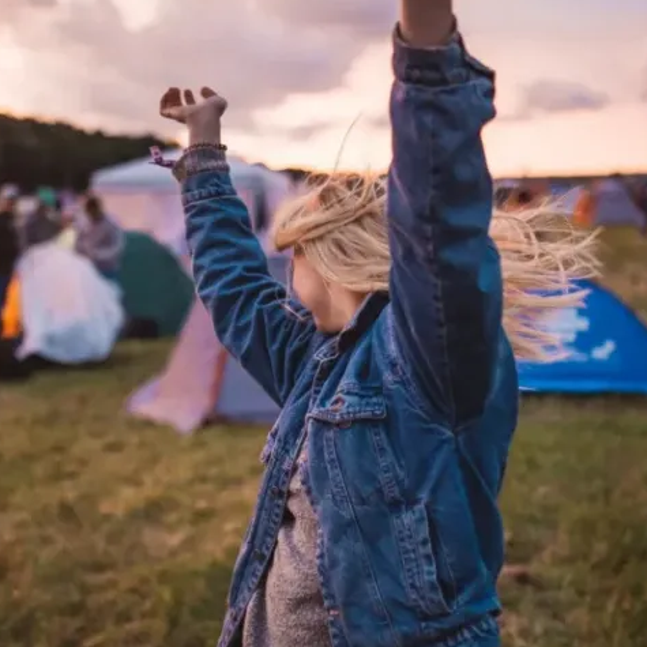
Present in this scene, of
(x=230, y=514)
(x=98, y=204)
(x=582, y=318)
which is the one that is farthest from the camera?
(x=98, y=204)

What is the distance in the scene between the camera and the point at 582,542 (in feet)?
13.7

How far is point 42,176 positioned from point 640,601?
35.3m

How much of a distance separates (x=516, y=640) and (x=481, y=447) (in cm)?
213

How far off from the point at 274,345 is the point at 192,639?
6.23 ft

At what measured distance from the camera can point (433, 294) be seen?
1188 millimetres

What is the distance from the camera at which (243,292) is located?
71.8 inches

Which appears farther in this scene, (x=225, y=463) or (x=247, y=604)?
(x=225, y=463)

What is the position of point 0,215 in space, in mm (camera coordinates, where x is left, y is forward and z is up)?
(3223, 9817, 1075)

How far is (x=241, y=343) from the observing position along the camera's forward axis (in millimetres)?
1806

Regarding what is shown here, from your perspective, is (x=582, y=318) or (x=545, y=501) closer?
(x=545, y=501)

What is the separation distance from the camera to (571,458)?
5.39 metres

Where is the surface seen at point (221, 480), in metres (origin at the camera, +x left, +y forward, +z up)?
(0.55, 5.28, -0.84)

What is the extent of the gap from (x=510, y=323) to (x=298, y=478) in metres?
0.46

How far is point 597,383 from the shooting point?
278 inches

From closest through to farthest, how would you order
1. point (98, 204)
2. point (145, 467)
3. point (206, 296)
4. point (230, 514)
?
point (206, 296)
point (230, 514)
point (145, 467)
point (98, 204)

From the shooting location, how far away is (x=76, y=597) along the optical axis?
3.72 m

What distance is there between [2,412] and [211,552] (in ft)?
11.3

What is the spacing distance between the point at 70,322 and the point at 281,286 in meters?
7.24

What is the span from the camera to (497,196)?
7.34 feet

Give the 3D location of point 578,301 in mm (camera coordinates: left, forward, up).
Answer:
(-439, 1690, 38)

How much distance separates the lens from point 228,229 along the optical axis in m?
1.87
